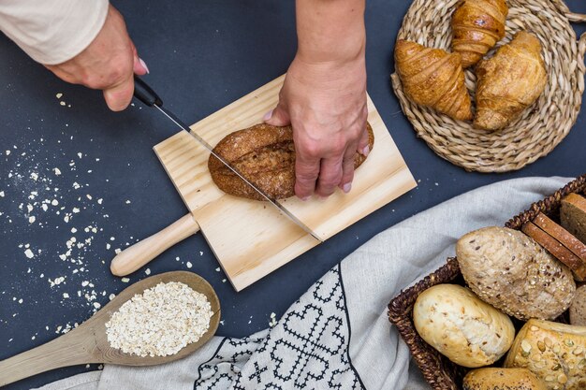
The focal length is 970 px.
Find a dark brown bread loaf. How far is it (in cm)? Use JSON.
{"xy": [262, 161], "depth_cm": 112.5}
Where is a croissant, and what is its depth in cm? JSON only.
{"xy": [509, 82], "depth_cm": 113.7}
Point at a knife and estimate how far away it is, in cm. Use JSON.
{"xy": [158, 104], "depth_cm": 109.6}
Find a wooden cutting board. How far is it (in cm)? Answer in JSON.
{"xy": [261, 222], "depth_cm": 115.9}
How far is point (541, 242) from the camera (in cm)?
106.8
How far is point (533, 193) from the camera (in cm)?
117.1
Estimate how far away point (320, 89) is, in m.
1.020
